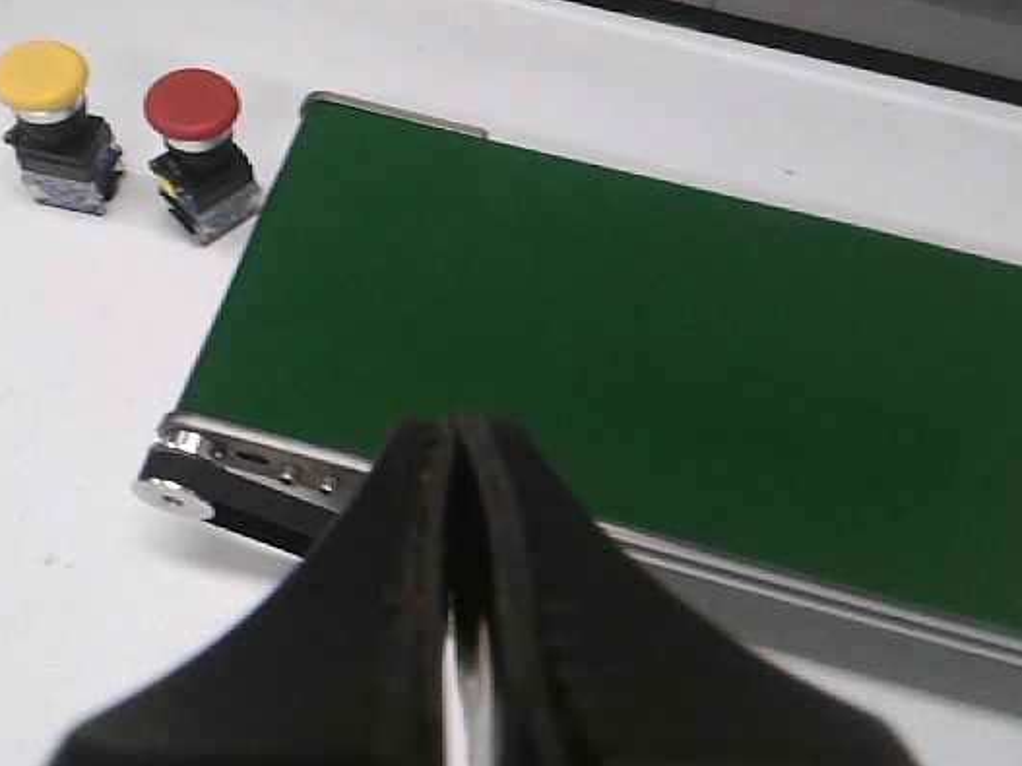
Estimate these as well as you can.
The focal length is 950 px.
check: width of the red-capped button near (191,101) < 2 centimeters? Answer yes or no.
No
